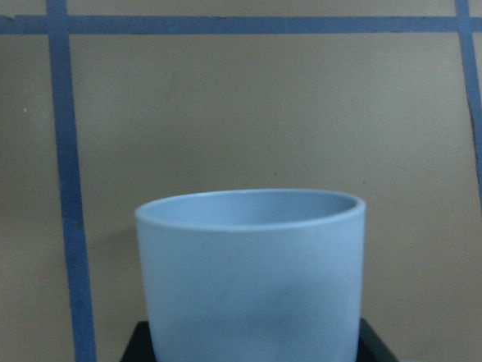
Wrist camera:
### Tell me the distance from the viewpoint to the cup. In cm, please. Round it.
12

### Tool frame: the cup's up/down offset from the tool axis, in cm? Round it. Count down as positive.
-4

